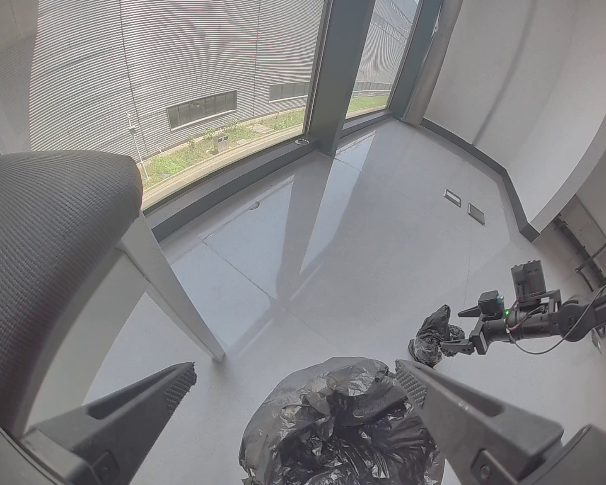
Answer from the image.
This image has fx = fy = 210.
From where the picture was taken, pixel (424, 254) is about 74.5 centimeters away.
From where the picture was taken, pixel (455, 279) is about 69.3 centimeters away.
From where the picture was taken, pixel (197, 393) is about 35.4 centimeters away.
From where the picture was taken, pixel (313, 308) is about 53.7 centimeters away.
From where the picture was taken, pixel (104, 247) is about 7.6 centimeters away.
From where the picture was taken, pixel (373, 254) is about 69.6 centimeters away.
